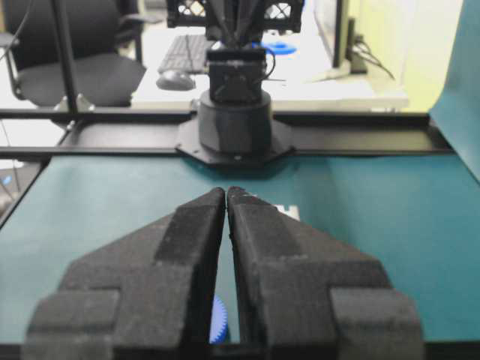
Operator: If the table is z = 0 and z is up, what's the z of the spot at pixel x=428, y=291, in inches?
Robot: 0.0
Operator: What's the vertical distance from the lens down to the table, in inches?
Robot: 15.1
